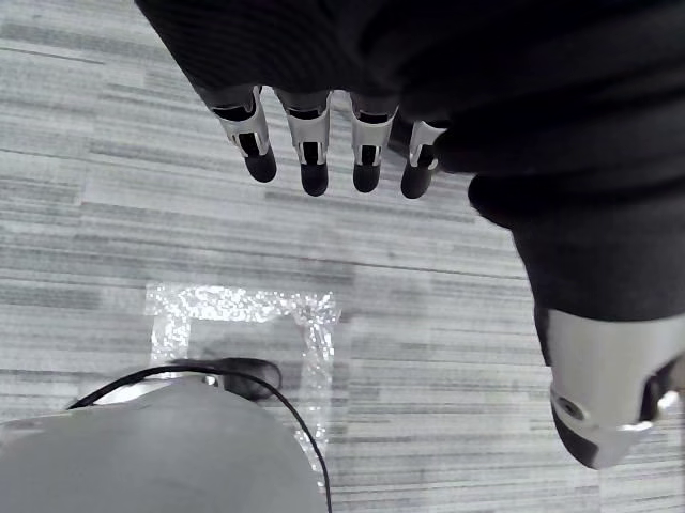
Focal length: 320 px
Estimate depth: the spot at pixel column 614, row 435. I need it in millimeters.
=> 83 millimeters.
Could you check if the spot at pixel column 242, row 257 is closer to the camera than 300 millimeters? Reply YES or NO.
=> NO.
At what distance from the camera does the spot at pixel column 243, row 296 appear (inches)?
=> 23.7 inches.
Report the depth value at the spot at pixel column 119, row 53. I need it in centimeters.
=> 63.6 centimeters.
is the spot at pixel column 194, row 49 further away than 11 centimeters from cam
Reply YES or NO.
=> NO.
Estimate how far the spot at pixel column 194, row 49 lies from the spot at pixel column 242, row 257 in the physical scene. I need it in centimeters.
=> 56.6 centimeters.
